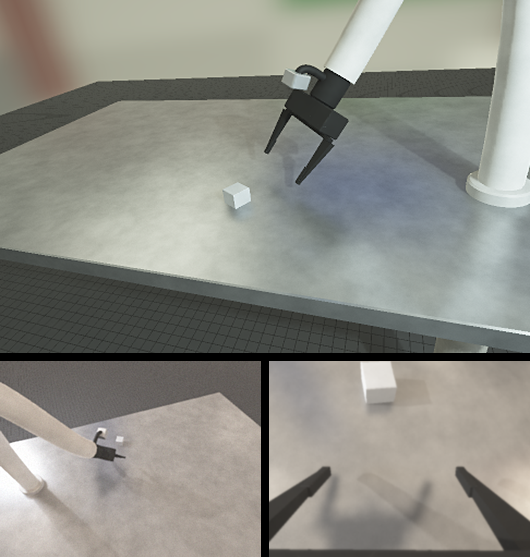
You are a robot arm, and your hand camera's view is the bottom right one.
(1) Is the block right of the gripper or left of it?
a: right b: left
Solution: b
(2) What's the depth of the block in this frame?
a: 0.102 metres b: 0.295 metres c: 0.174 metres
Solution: c
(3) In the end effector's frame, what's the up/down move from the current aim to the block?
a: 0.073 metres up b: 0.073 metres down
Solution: a
